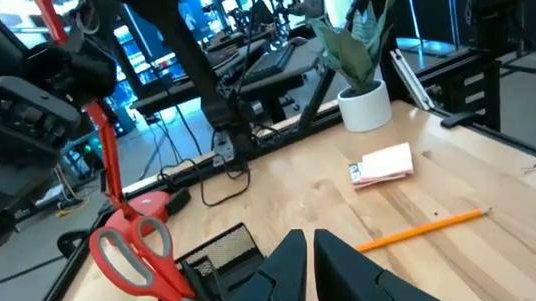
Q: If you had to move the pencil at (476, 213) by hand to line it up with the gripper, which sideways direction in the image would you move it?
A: left
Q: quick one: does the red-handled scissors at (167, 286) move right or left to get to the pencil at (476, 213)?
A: right
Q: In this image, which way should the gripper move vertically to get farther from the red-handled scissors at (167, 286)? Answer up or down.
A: up
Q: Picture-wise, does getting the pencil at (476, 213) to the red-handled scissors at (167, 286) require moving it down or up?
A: down
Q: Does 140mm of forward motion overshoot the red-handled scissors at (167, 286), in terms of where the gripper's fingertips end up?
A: no
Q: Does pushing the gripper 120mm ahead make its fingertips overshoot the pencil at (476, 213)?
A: no
